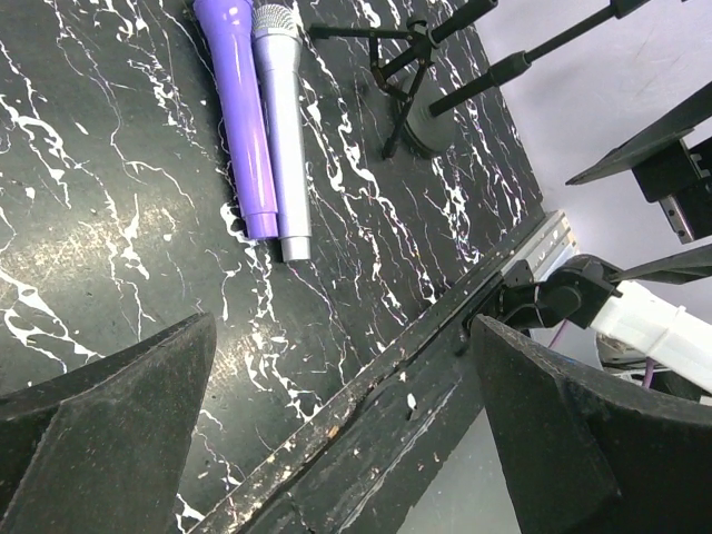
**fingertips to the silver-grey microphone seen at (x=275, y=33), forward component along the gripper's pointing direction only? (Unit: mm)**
Roughly 324 millimetres.

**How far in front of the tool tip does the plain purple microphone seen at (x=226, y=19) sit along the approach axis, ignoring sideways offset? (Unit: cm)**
I'd say 30.8 centimetres.

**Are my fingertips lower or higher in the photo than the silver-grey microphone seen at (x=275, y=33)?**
In the photo, the fingertips appear lower than the silver-grey microphone seen at (x=275, y=33).

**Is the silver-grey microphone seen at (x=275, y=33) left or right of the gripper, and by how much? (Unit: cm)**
Should be 6.3 centimetres to the left.

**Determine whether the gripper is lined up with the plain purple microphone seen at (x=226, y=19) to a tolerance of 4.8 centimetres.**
no

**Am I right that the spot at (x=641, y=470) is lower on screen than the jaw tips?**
Yes.

